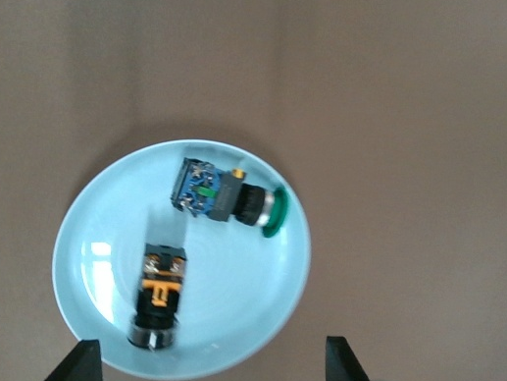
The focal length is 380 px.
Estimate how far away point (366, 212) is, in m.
0.327
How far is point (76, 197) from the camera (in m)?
0.258
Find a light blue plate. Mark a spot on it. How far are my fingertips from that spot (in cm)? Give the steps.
Where the fingertips would meet: at (215, 345), depth ≈ 16.4 cm
Light blue plate: at (246, 278), depth ≈ 30.9 cm
Forward = object depth - fingertip depth = 30.9 - 16.4 = 14.5 cm
Right of the fingertips ≈ 1.6 cm
Down from the fingertips ≈ 0.0 cm
Straight-line distance = √(forward² + right² + down²) = √(14.5² + 1.6² + 0.0²) = 14.6 cm
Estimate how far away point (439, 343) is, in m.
0.393
